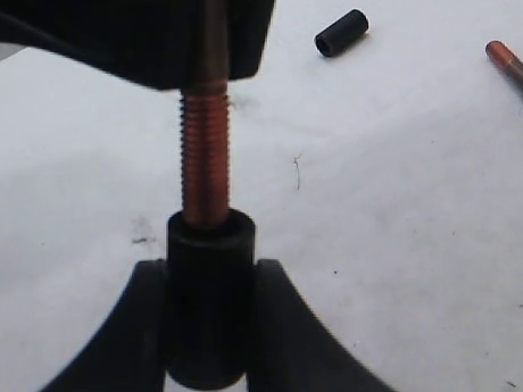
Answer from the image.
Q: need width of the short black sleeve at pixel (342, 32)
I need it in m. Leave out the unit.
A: 0.019
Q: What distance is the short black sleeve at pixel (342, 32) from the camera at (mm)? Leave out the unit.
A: 371
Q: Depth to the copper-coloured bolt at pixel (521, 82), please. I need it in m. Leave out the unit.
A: 0.292
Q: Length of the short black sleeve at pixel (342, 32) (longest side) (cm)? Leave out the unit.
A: 3.7
